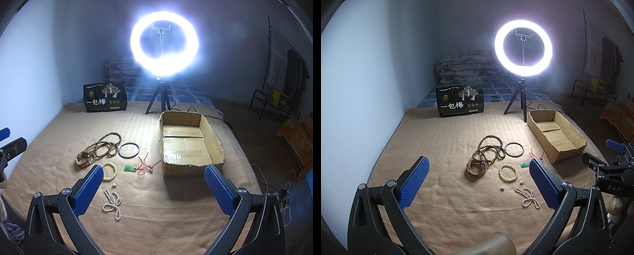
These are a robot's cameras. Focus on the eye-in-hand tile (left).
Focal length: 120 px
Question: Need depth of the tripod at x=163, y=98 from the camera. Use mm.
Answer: 497 millimetres

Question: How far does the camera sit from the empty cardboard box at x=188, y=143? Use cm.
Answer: 40.6 centimetres

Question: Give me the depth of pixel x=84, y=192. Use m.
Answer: 0.068 metres

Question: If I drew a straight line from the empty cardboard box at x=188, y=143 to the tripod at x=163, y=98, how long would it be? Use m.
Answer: 0.218 metres

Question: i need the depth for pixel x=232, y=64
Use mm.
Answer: 1316 millimetres

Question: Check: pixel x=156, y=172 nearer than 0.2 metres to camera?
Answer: No

